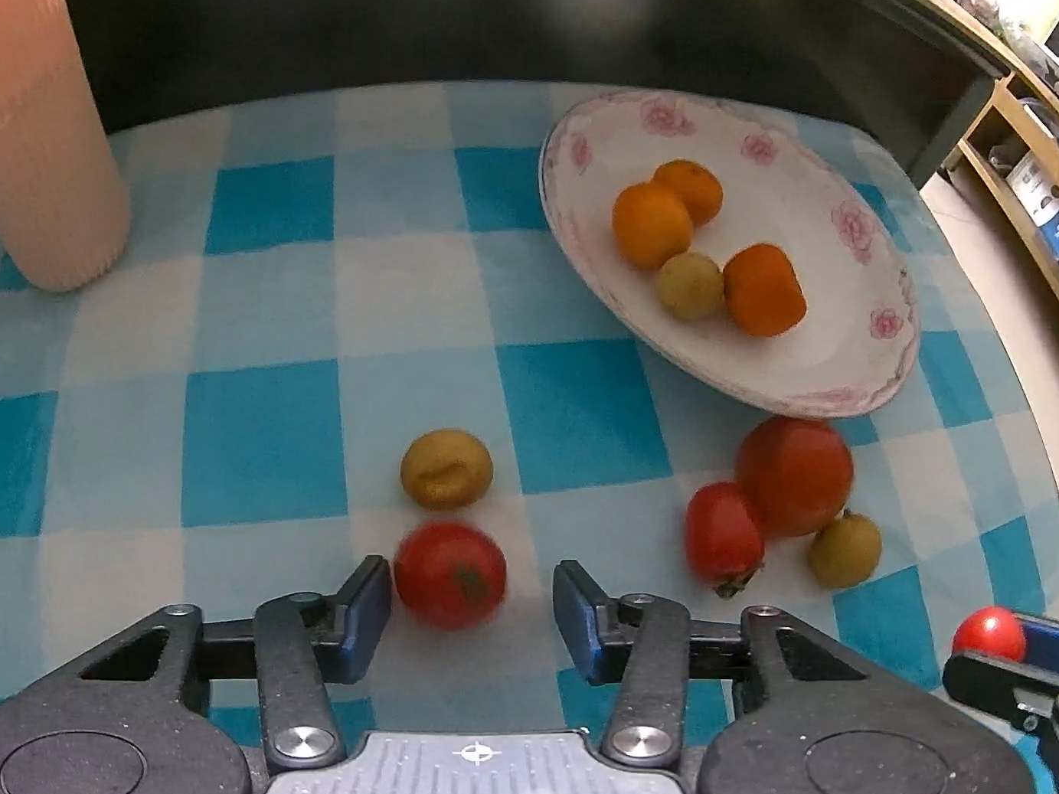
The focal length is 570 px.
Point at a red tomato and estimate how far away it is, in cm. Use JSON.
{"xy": [452, 574], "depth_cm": 13.9}
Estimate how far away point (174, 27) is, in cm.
19.1
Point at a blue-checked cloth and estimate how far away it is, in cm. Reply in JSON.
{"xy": [264, 398], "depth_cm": 18.8}
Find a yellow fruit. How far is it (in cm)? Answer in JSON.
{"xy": [846, 550], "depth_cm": 16.8}
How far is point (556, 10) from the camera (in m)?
0.22
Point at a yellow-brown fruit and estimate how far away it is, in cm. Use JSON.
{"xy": [446, 469], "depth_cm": 16.5}
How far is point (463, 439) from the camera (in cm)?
17.0
